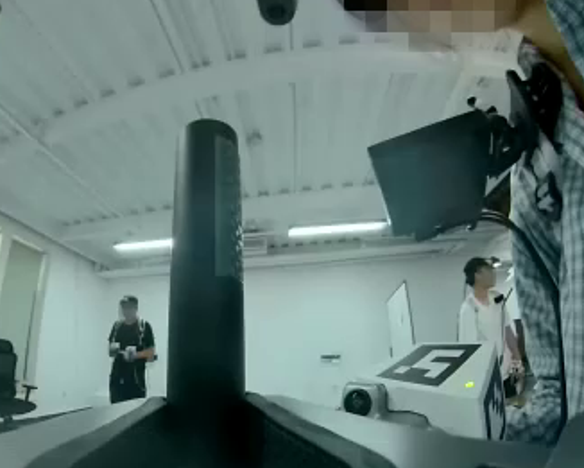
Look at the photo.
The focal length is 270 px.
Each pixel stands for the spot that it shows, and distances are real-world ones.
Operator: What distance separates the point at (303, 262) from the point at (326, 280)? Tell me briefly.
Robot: Roughly 1.6 ft in a straight line.
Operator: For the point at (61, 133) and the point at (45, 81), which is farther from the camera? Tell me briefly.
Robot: It's the point at (61, 133).
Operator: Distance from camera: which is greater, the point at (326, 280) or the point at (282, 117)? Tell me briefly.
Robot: The point at (326, 280) sits farther back.
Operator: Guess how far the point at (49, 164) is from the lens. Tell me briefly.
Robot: Roughly 6.9 ft from the viewpoint.
